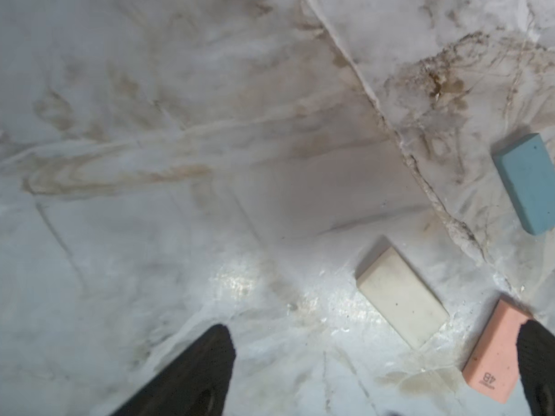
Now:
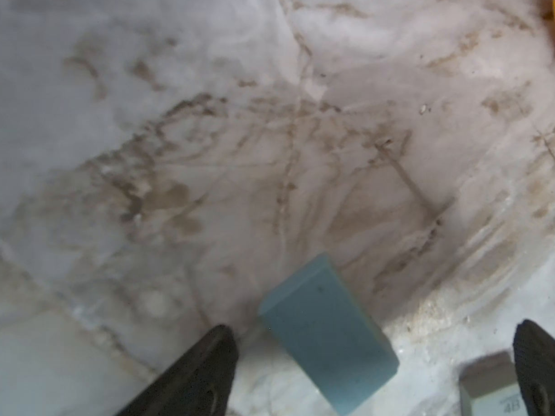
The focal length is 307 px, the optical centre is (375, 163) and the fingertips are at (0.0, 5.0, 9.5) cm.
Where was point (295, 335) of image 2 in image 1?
[518, 173]
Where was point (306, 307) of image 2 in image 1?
[526, 158]
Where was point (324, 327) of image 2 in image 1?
[534, 172]
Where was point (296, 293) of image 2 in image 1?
[522, 147]
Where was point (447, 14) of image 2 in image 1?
out of view
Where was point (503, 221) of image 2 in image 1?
out of view
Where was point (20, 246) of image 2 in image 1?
[383, 101]
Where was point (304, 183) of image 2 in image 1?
[522, 90]
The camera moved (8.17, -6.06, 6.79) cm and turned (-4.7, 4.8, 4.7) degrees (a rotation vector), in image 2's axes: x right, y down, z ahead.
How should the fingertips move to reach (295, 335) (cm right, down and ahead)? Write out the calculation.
Same point in image 1: (518, 173)
Lens distortion: small
With the camera's turn undone = (518, 173) rotated by (4.7, -4.8, -4.7) degrees = (487, 138)
Shift in y = 138 - 335 = -197 px
Pixels from centre = 138 - 163 = -25 px
Depth = (focal length * move down - pixels from centre * move ahead) / shift = (307 * (-6.06) - (-25) * 6.79) / (-197) = (-1860.42 - (-169.75)) / (-197) = -1690.67 / (-197) = 8.6 cm
Right of the camera: about -2.2 cm
Down from the camera: about 4.5 cm
Offset = (right, down, depth) - fingertips = (-2.2, 4.5, 8.6) - (0.0, 5.0, 9.5) = (-2.2, -0.5, -0.9) cm
If I closed now, would that point be between the fingertips? maybe
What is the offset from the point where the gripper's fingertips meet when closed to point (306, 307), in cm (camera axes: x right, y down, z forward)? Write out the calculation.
Same point in image 1: (526, 158)
Lens distortion: small
With the camera's turn undone = (526, 158) rotated by (4.7, -4.8, -4.7) degrees = (494, 122)
Shift in x = 494 - 306 = 188 px
Pixels from centre = 494 - 375 = 119 px
Depth = (focal length * move right - pixels from centre * move ahead) / shift = (307 * 8.17 - 119 * 6.79) / 188 = (2508.19 - 808.01) / 188 = 1700.18 / 188 = 9.0 cm
Right of the camera: about -2.0 cm
Down from the camera: about 4.0 cm
Offset = (right, down, depth) - fingertips = (-2.0, 4.0, 9.0) - (0.0, 5.0, 9.5) = (-2.0, -1.0, -0.5) cm
If I closed now, would that point be between the fingertips? maybe
